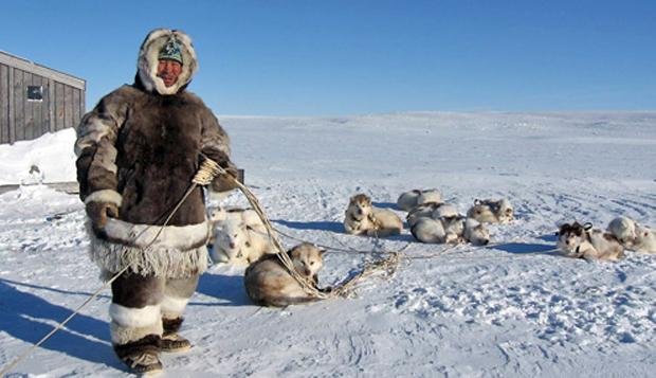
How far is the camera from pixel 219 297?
18.3 ft

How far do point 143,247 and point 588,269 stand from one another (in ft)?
15.9

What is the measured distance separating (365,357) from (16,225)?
680 centimetres

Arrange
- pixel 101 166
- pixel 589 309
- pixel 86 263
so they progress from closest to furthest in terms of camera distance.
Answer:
pixel 101 166
pixel 589 309
pixel 86 263

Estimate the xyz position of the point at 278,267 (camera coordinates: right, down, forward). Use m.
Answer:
(-0.41, 0.66, 5.32)

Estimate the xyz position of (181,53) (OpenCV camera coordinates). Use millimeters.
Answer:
(-875, -809, 3799)

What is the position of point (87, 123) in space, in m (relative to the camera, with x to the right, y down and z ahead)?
(-1.38, -0.38, 3.65)

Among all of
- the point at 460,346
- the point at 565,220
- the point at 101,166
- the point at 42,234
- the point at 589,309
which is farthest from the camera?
the point at 565,220

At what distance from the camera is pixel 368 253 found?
6.99 metres

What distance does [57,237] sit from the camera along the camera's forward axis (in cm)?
808

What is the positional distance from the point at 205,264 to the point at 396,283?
2.44 m

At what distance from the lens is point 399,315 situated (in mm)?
5000

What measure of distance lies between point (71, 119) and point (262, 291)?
9.84 metres

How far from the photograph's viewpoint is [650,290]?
18.7ft

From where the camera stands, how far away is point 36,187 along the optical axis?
11.5 metres

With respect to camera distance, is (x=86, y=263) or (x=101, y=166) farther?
(x=86, y=263)

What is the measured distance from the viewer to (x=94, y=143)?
361 cm

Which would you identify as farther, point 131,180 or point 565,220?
point 565,220

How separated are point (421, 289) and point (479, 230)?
8.85 ft

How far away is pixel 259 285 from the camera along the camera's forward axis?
16.9 ft

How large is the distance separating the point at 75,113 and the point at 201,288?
9.03m

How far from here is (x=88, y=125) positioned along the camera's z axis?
364 centimetres

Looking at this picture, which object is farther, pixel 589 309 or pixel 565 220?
pixel 565 220
